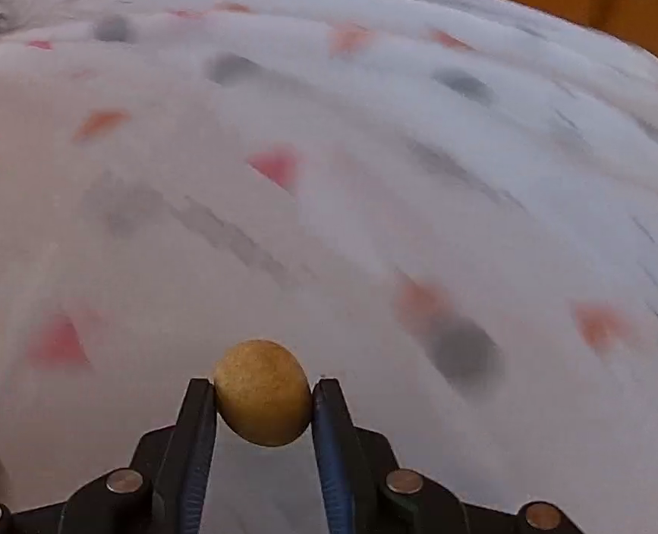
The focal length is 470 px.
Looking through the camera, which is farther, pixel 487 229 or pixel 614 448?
pixel 487 229

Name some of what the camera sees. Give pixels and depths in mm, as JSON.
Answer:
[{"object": "small round yellow-tan fruit", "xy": [262, 391], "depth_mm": 113}]

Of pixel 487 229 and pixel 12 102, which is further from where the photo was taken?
pixel 12 102

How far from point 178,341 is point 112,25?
0.24 metres

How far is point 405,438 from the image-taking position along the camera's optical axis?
144mm

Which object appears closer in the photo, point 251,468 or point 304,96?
point 251,468

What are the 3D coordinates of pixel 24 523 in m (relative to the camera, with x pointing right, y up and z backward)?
(-0.053, -0.047, -0.061)

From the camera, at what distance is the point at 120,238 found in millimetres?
179

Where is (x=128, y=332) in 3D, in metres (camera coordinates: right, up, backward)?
(-0.071, -0.024, -0.155)

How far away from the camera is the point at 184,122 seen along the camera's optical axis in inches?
8.97

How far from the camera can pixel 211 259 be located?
17.9 centimetres

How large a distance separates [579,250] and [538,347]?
0.208 ft

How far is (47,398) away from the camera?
134 mm

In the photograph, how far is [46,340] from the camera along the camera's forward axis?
14.7 cm

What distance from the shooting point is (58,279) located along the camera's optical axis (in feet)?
0.54

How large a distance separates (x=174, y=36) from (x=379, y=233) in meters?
0.19

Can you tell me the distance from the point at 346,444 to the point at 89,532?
0.05 metres

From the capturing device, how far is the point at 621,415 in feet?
0.50
